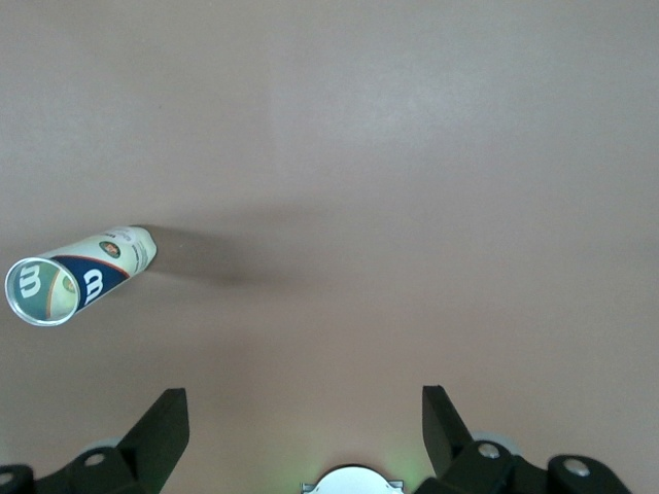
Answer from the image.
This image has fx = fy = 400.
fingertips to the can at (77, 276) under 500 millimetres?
Yes.

